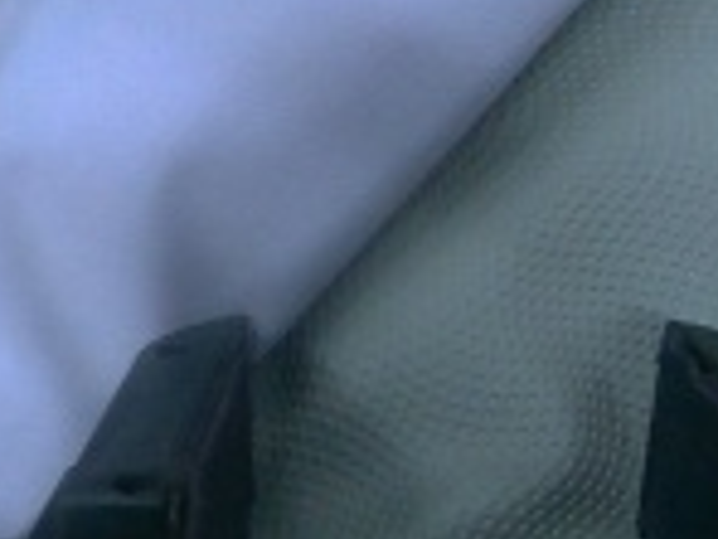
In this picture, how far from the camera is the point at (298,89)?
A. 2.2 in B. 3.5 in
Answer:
B
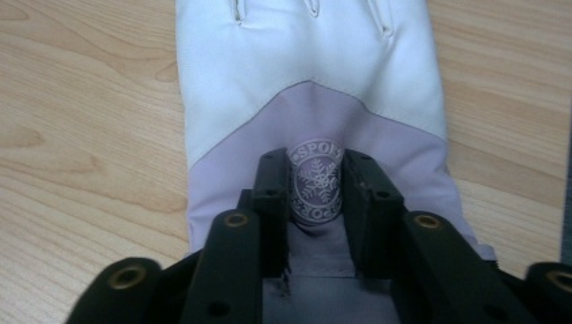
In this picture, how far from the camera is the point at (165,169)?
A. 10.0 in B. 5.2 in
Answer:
B
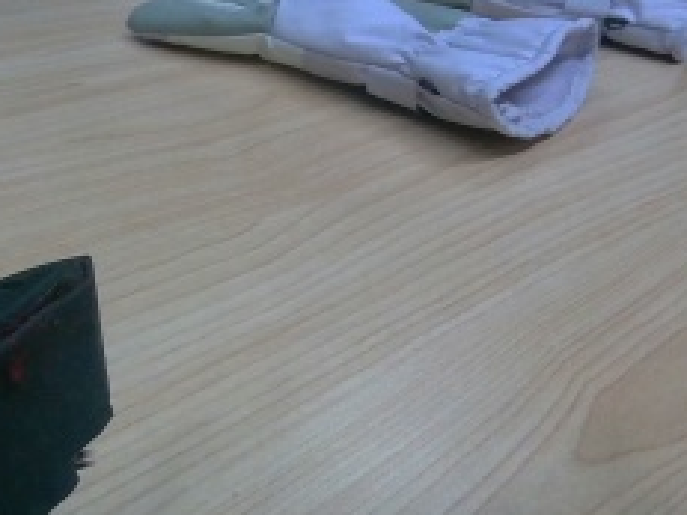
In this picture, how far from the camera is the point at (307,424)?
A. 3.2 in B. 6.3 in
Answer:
B
